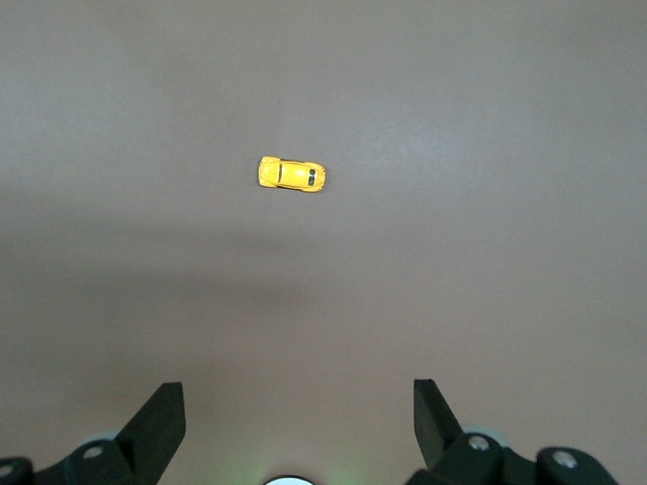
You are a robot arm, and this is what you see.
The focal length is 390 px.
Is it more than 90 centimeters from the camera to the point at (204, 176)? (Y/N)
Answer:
N
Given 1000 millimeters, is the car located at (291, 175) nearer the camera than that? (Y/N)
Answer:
Y
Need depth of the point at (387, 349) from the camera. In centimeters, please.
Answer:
67.9 centimeters
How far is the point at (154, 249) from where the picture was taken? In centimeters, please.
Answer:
66.1 centimeters
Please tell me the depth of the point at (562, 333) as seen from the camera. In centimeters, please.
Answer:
66.8 centimeters
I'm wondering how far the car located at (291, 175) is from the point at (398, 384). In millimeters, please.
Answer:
407 millimeters
